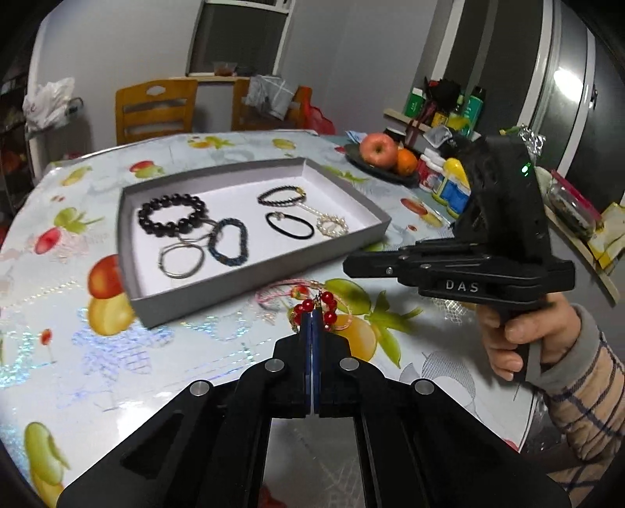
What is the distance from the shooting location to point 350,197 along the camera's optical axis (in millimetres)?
338

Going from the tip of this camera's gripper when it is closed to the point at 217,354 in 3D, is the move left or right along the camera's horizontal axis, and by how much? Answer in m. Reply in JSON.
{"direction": "left", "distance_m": 0.070}

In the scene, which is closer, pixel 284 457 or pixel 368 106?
pixel 284 457

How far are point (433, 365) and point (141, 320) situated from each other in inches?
9.75

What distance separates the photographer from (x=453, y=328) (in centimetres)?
22.3

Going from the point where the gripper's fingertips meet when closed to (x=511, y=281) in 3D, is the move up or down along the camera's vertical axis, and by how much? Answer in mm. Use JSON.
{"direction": "up", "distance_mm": 22}

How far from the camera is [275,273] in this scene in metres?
0.210

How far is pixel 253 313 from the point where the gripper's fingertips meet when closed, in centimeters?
7.9

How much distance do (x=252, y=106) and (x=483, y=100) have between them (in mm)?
1081

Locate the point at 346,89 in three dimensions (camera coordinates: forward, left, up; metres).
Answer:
(1.170, -0.199, 1.009)

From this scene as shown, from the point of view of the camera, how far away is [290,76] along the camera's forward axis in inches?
44.29

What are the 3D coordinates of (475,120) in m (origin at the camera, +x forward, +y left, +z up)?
(0.707, -0.678, 0.576)

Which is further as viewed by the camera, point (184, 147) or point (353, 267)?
point (184, 147)

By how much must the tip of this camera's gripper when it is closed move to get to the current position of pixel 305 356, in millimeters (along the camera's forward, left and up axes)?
(-38, 3, -5)

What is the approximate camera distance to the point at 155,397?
0.383 ft

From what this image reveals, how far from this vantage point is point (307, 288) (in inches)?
8.88

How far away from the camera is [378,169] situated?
484mm

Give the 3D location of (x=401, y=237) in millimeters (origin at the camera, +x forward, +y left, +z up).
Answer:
(337, -131, 30)

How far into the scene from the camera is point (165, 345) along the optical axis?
0.485ft

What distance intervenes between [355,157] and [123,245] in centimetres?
48.6

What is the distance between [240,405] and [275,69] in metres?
1.567

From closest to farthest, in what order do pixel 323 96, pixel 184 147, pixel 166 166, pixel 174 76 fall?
pixel 166 166 → pixel 184 147 → pixel 174 76 → pixel 323 96

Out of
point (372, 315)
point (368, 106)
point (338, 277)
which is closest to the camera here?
point (372, 315)

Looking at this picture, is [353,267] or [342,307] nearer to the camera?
[353,267]

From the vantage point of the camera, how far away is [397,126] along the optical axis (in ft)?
3.239

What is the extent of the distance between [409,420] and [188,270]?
0.684 ft

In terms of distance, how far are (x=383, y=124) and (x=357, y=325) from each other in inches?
45.82
